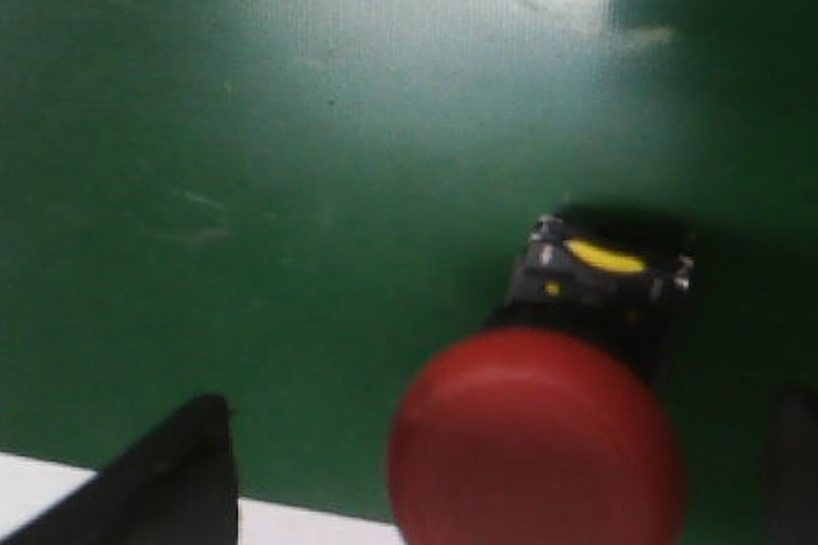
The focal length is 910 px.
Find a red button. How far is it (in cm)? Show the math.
Position in the image: (538, 470)
Edge pixels: (388, 477), (684, 477)
Apparent span = 684 - 388 = 296 px
Actual span ≈ 4.3 cm
Distance = focal length · actual span / apparent span = 910 · 4.3 / 296 = 13.2 cm
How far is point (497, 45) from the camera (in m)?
0.180
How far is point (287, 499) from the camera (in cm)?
21.0
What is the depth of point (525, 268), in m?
0.163
